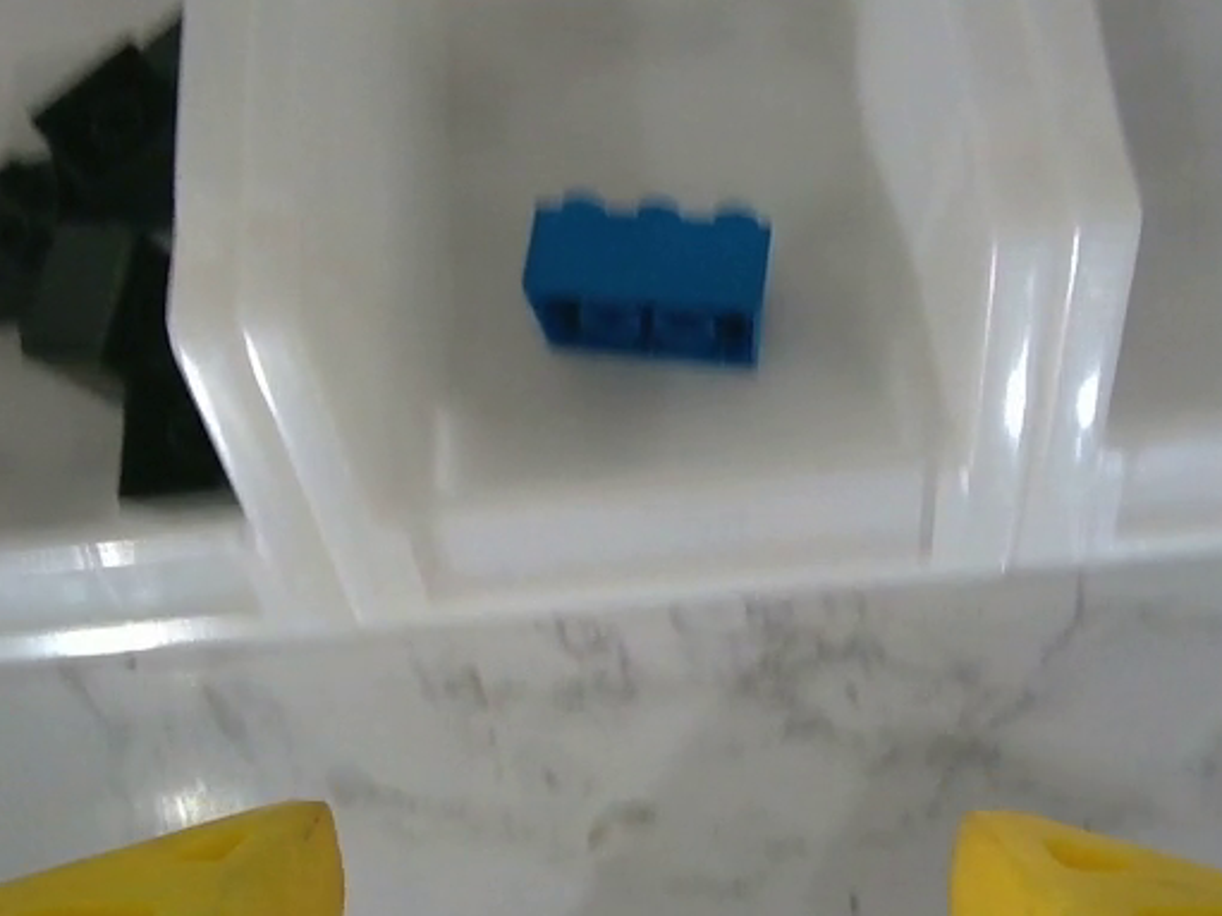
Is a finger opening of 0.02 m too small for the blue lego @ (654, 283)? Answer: yes
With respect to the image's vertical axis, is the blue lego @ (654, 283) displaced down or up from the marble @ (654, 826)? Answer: up
